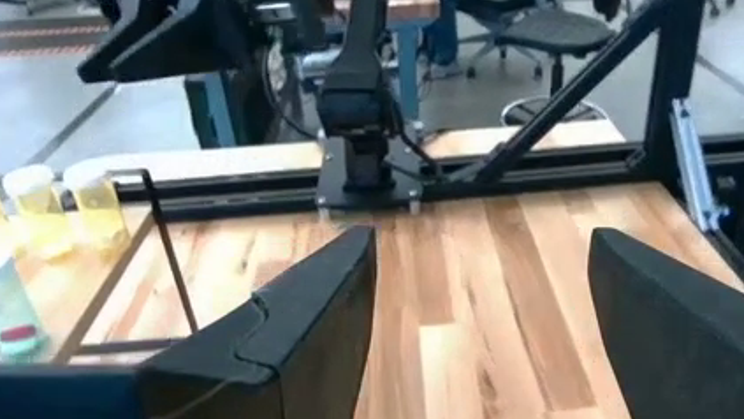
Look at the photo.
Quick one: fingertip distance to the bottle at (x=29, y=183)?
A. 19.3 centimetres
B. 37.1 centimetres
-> B
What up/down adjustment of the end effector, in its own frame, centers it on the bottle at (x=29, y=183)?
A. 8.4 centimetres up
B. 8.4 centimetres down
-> B
